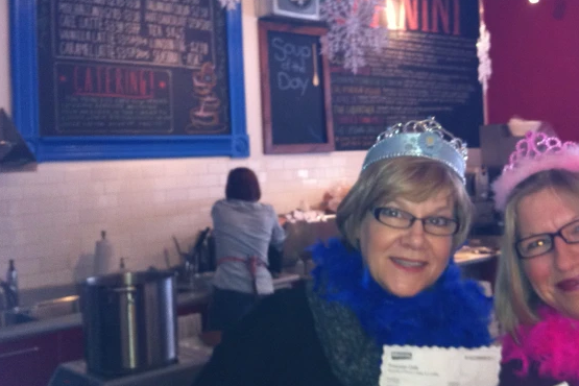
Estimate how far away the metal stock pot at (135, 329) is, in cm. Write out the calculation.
Opposite edges: (129, 272), (129, 374)
Actual size ≈ 27.8 cm
Apparent size = 374 − 272 = 102 px
Focal length ≈ 710 px
Depth = focal length × actual size / apparent size = 710 × 27.8 / 102 = 193.5 cm
